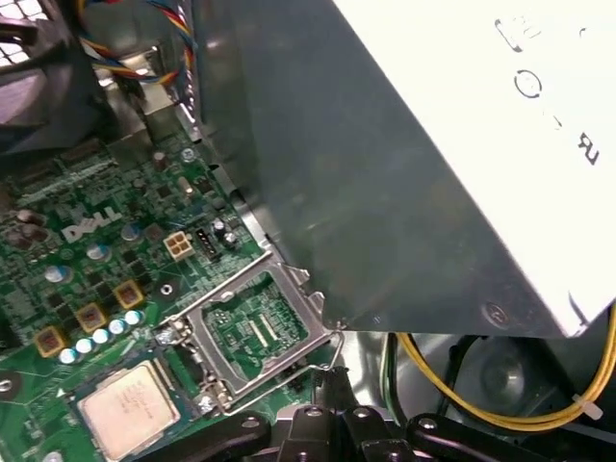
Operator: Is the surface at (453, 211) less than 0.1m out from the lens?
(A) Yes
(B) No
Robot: A
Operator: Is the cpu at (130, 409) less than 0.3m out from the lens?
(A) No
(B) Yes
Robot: B
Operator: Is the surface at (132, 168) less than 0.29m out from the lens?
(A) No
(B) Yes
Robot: B
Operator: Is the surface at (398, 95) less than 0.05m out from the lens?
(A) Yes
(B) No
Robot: B
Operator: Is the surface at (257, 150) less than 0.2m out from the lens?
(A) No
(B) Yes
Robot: B
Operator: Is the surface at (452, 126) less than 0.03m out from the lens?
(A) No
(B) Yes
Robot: A
